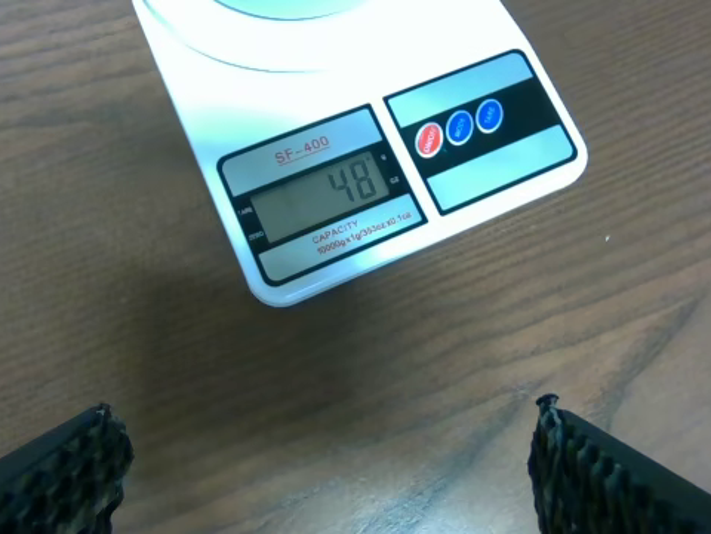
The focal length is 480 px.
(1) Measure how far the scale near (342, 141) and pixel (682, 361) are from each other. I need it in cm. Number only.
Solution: 16.3
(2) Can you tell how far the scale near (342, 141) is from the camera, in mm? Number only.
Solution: 195
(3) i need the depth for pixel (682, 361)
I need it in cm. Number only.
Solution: 20.0
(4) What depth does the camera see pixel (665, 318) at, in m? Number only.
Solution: 0.205
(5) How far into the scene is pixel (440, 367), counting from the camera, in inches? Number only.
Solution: 7.5
